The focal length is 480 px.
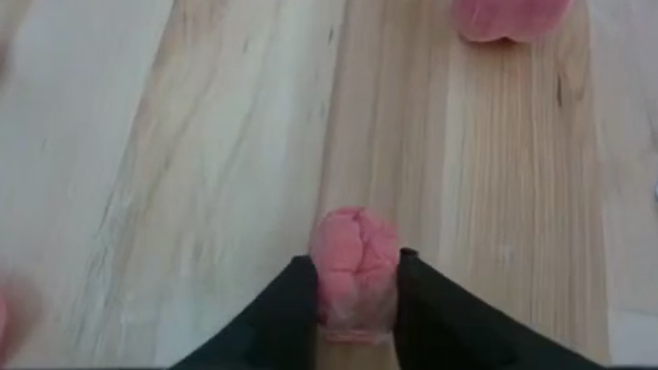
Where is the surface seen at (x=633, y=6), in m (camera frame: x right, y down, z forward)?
(0.100, -0.059, 0.160)

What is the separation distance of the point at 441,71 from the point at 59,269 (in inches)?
4.70

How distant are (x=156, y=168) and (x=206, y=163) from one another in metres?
0.014

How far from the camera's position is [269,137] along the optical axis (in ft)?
0.436

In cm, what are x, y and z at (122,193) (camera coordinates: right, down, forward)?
(-5.5, 0.2, 12.4)

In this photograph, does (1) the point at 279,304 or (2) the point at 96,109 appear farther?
(2) the point at 96,109

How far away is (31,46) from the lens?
0.454ft

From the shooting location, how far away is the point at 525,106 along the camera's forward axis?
0.143 meters

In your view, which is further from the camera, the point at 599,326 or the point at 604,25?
the point at 604,25

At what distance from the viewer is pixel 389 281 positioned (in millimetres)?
96

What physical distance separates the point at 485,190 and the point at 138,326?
0.316 ft

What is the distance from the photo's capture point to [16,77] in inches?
5.28

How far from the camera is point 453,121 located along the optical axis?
0.457ft

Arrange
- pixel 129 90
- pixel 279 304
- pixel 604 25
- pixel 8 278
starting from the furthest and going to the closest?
1. pixel 604 25
2. pixel 129 90
3. pixel 8 278
4. pixel 279 304

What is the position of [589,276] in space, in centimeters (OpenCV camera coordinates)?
(6.7, 2.4, 12.5)

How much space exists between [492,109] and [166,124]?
0.094 metres

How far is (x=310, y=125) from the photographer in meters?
0.135

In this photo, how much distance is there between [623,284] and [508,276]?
30 millimetres

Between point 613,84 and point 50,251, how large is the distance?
0.547 ft

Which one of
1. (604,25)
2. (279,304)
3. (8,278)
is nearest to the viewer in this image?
(279,304)

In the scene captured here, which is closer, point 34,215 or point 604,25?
point 34,215

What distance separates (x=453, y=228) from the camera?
0.127 metres

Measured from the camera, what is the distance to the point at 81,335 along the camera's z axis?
11.0 centimetres
